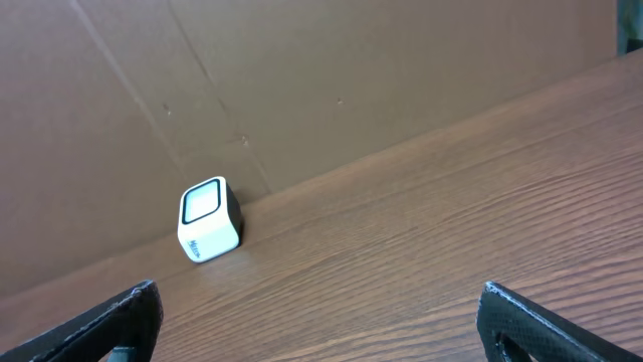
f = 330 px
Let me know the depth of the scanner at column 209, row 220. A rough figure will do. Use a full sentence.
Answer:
The scanner at column 209, row 220 appears at a camera distance of 51cm.
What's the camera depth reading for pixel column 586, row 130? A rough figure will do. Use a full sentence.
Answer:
Relative to the camera, pixel column 586, row 130 sits at a depth of 42cm.
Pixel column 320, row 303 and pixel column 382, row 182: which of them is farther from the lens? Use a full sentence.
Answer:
Of pixel column 320, row 303 and pixel column 382, row 182, the more remote from the camera is pixel column 382, row 182.
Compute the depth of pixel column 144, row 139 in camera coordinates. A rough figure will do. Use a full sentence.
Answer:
From the viewpoint of this photo, pixel column 144, row 139 is 62cm away.
